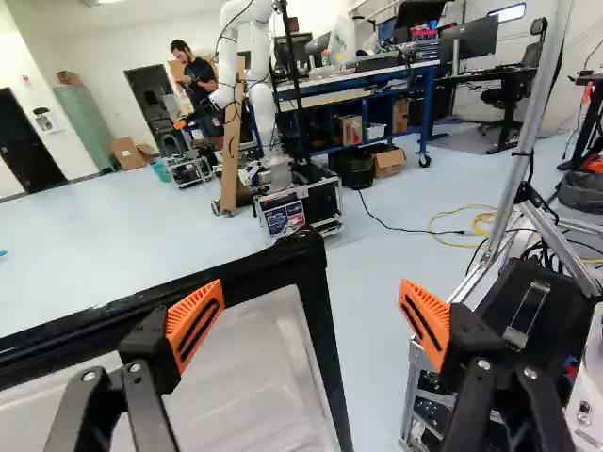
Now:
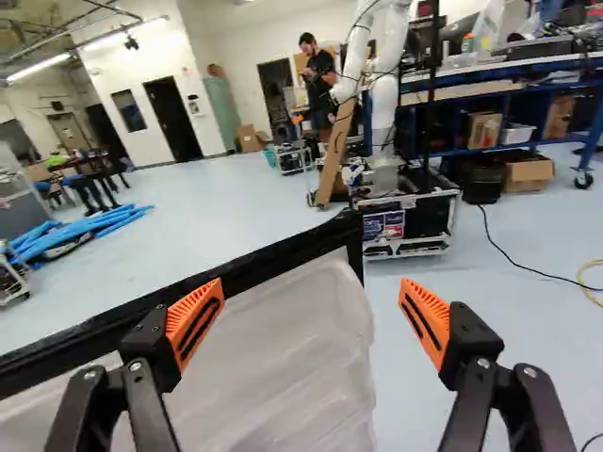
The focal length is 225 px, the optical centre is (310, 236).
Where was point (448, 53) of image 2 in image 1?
[314, 65]
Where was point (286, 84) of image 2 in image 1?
[165, 92]
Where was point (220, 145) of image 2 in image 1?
[89, 165]
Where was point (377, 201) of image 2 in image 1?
[276, 196]
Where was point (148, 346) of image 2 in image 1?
on the gripper
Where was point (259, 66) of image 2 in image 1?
[127, 72]
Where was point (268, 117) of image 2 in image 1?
[149, 127]
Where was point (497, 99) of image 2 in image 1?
[357, 104]
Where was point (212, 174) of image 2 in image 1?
[87, 199]
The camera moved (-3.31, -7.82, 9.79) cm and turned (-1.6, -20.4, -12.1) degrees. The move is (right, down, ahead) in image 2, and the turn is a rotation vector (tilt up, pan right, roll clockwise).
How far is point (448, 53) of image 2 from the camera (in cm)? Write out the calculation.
Same point in image 1: (314, 65)
Lens distortion: small
Corrected for the turn = (314, 65) rotated by (1.6, 20.4, 12.1) degrees = (442, 50)
Shift in x = 442 - 448 = -6 px, too small to triangulate
Depth: about 216.3 cm
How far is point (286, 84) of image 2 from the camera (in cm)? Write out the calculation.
Same point in image 1: (165, 92)
Lens distortion: small
Corrected for the turn = (165, 92) rotated by (1.6, 20.4, 12.1) degrees = (287, 85)
Shift in x = 287 - 286 = 1 px, too small to triangulate
Depth: about 619.3 cm
